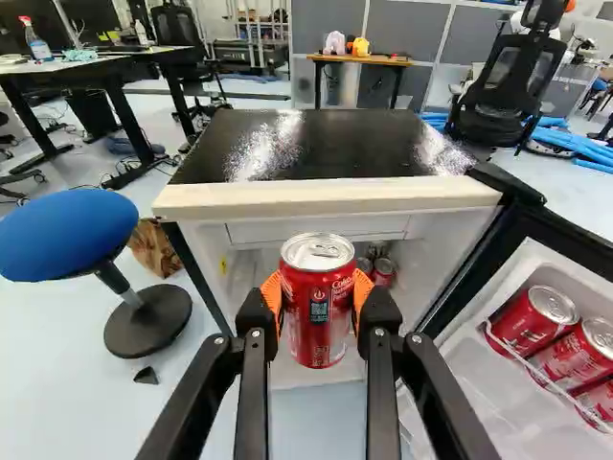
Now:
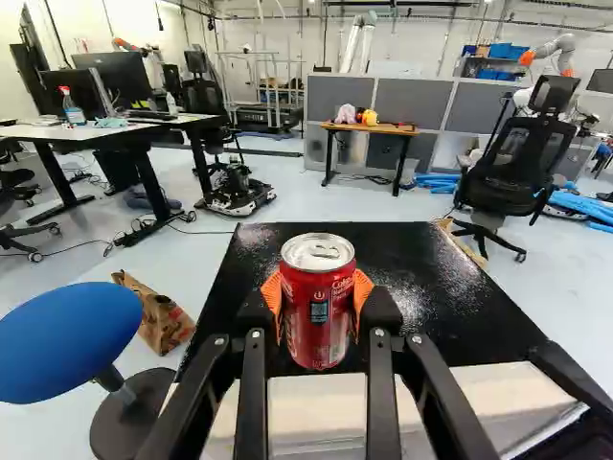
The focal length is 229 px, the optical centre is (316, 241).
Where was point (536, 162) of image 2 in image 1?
[525, 85]
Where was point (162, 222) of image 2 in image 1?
[147, 165]
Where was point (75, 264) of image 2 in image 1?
hidden
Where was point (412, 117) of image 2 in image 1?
[406, 48]
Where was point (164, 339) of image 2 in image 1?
[164, 261]
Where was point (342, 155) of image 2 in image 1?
[332, 95]
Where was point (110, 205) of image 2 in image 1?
[91, 152]
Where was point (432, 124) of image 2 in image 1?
[427, 55]
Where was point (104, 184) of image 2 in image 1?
[82, 132]
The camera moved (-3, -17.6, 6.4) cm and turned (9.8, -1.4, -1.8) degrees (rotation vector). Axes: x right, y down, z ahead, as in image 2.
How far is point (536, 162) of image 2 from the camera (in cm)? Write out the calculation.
In image 1: (525, 85)
Lens distortion: too large to triangulate
Depth ≈ 134.6 cm
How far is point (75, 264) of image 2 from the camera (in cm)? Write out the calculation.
In image 1: hidden, so can't triangulate
Depth ≈ 153.0 cm
